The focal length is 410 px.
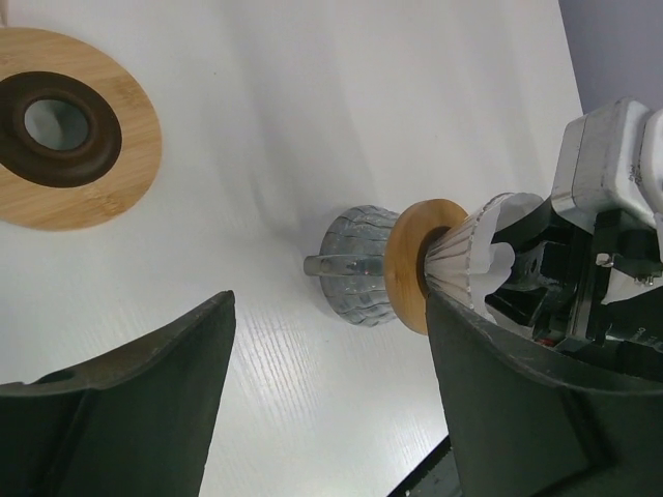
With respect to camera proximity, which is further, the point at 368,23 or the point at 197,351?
the point at 368,23

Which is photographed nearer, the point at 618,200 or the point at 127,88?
the point at 618,200

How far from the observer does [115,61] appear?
27.0 cm

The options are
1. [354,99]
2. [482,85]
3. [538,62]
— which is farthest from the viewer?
[538,62]

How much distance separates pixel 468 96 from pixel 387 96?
144 millimetres

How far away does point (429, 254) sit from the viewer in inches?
10.86

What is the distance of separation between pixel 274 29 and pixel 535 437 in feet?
1.190

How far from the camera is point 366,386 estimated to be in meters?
0.379

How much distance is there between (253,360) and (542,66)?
61.7 centimetres

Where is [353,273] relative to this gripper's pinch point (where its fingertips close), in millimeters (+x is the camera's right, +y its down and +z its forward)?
(17, 1, 190)

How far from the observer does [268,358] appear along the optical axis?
32.2 cm

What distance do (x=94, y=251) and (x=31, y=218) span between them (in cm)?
3.8

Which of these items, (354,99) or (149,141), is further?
(354,99)

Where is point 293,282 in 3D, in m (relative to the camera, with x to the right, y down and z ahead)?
(-0.035, 0.025, 0.339)

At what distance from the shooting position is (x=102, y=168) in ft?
0.820

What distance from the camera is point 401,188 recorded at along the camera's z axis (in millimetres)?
421

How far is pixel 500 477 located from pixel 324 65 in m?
0.365

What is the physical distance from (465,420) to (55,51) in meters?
0.295

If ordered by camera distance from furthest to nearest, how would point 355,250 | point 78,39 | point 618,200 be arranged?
point 355,250 → point 78,39 → point 618,200

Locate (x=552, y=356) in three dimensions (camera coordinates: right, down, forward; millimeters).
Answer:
(48, 23, 88)

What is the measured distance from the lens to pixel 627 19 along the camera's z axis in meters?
0.673

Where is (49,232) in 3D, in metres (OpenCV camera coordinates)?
(-0.173, -0.012, 0.242)

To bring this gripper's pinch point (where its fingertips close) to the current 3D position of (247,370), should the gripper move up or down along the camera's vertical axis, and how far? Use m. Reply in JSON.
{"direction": "down", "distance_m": 0.073}

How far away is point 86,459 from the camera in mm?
63

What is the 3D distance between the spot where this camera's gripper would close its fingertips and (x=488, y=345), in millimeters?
67

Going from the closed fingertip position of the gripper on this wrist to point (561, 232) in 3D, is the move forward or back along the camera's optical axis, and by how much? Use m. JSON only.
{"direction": "forward", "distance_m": 0.048}

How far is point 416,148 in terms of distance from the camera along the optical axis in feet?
1.439
